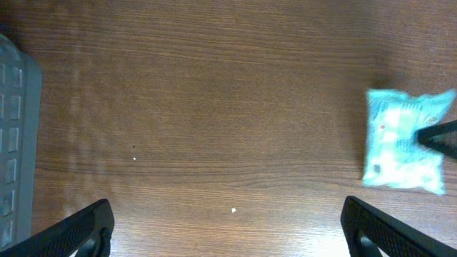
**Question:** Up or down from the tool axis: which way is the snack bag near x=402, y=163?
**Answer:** It's down.

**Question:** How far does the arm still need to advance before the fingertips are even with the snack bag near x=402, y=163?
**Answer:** 0.186m along the approach axis.

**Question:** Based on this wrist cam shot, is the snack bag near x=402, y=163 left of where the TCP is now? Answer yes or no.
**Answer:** no

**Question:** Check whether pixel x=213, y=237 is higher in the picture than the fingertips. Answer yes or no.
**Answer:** No.

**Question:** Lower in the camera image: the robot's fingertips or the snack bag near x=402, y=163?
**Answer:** In the camera image, the robot's fingertips appear lower than the snack bag near x=402, y=163.

